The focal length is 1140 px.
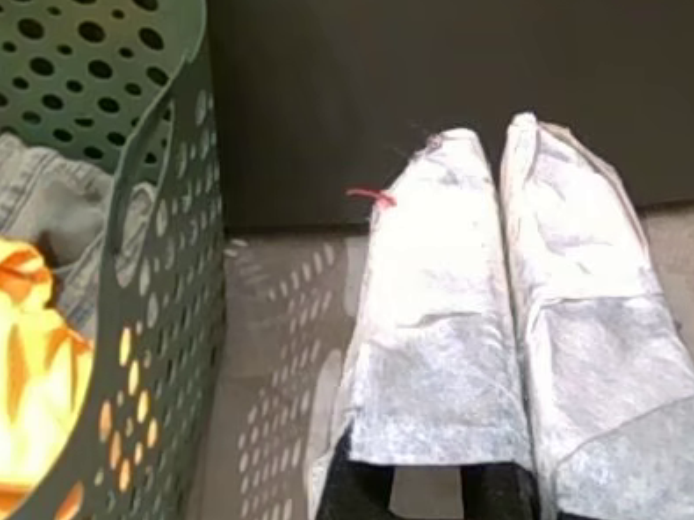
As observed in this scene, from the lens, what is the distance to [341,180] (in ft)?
2.72

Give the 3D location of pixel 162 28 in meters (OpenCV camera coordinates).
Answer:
(-0.112, -0.140, 0.688)

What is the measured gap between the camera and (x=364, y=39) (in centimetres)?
72.0

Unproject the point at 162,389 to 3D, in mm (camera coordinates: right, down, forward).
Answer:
(-100, 69, 627)

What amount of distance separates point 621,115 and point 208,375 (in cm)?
33.6

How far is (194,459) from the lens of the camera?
755 millimetres

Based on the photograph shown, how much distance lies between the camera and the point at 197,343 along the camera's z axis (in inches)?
27.81

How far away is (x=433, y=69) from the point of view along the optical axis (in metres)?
0.74

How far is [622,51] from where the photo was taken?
735 mm

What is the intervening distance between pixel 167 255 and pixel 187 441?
5.76 inches

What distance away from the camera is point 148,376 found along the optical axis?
0.60m

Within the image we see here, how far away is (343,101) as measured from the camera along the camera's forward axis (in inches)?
30.06

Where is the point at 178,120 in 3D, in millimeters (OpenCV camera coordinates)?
(-86, -72, 580)

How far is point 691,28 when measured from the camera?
2.367 ft
